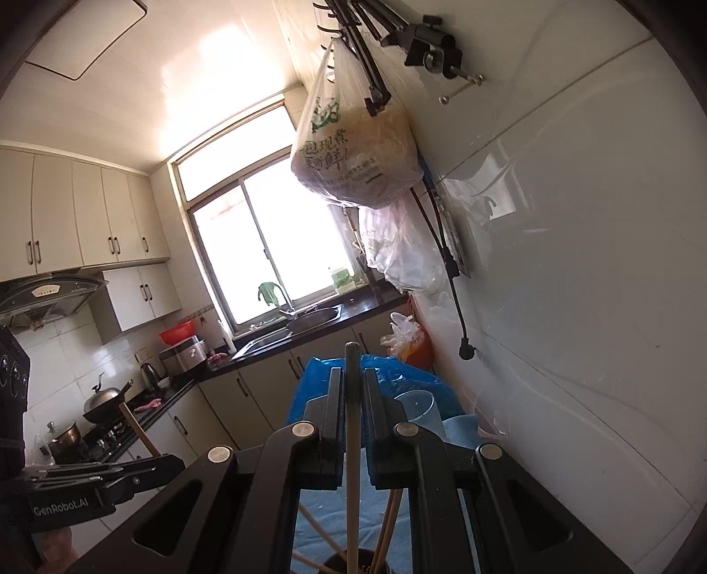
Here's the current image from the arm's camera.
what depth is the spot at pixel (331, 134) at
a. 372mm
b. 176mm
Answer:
a
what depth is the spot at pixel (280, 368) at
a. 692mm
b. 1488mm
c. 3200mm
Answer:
b
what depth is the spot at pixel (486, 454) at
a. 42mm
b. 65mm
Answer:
b
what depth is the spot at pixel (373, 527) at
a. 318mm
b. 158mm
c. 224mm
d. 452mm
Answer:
a
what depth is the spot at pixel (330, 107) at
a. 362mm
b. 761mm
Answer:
a
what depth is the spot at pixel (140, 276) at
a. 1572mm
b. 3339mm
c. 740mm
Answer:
a
